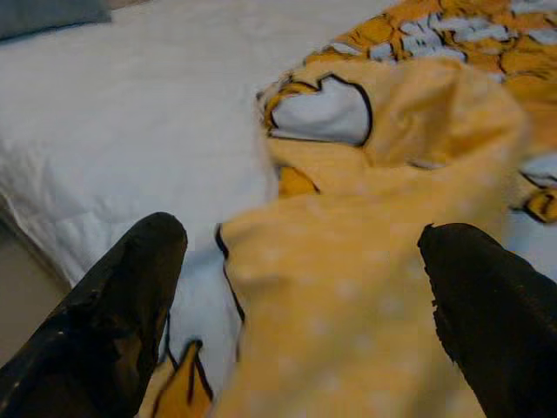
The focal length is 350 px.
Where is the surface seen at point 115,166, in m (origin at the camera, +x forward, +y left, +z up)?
(0.452, 0.206, 0.051)

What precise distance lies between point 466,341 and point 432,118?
26.9 cm

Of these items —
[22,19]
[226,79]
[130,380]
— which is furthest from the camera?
[22,19]

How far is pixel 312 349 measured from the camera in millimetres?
191

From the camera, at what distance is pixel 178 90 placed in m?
0.61

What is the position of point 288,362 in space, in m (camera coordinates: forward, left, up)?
(0.191, -0.006, -0.084)

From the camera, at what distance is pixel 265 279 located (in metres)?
0.24

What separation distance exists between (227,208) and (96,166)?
0.21 m

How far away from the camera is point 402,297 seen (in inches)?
7.76

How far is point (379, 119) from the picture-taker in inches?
13.26

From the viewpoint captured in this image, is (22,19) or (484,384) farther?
(22,19)

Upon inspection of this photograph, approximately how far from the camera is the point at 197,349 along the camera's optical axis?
0.27 m

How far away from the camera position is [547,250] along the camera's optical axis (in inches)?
10.87

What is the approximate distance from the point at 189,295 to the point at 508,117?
0.931 feet

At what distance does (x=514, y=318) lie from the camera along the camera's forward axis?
0.07 m

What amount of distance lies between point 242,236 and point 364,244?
0.10 m

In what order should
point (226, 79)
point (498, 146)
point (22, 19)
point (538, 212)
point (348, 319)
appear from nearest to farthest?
1. point (348, 319)
2. point (498, 146)
3. point (538, 212)
4. point (226, 79)
5. point (22, 19)

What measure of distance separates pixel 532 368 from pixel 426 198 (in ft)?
0.59

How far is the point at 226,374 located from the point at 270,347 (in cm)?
7.1

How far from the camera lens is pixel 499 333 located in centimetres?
6.9

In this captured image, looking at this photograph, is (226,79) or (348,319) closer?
(348,319)

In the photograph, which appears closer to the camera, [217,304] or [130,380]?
[130,380]

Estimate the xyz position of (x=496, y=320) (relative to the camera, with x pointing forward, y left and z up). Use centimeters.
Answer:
(7.0, -4.4, -2.3)
